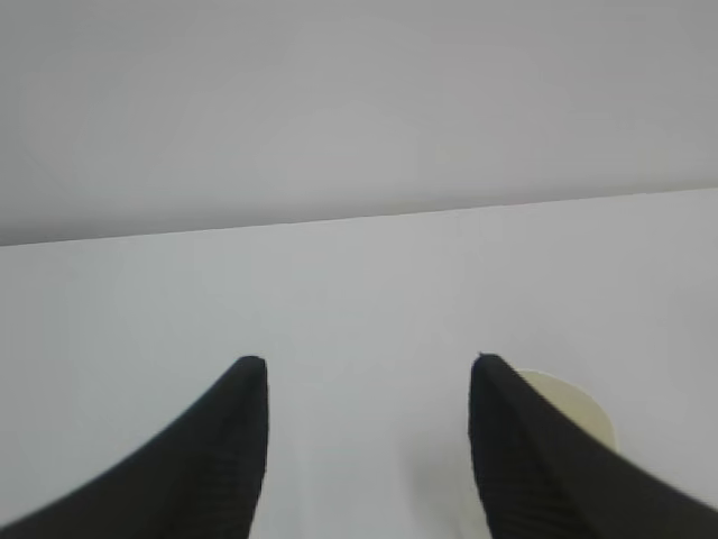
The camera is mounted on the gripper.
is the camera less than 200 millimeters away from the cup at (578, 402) No
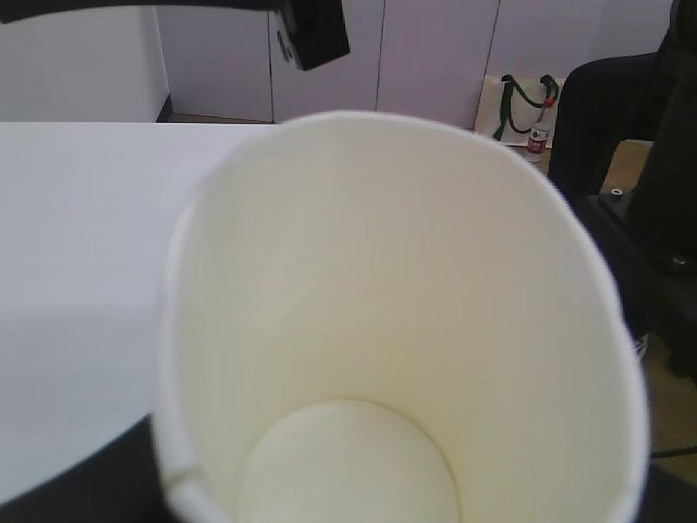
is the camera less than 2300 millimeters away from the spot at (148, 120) Yes
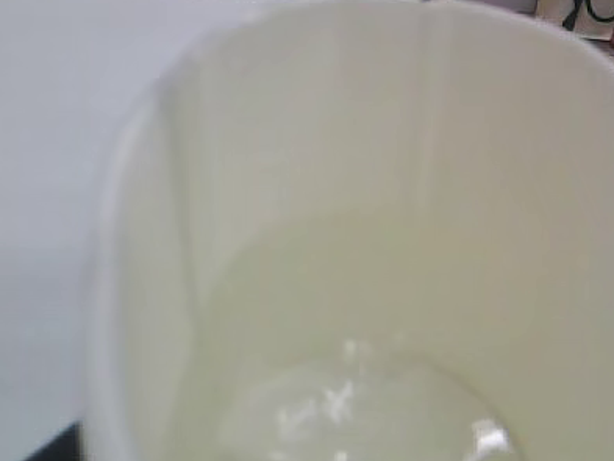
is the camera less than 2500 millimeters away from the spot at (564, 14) Yes
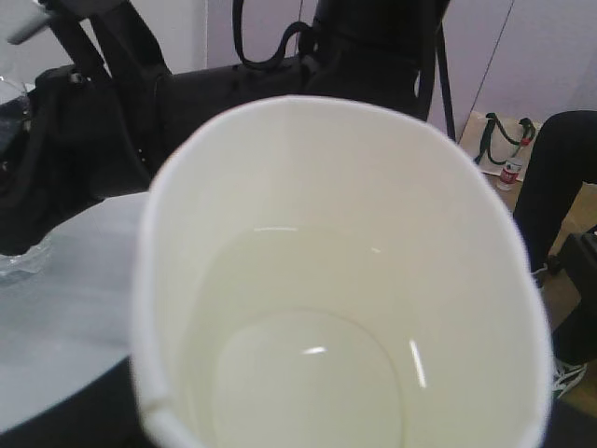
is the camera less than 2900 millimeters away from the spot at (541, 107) Yes
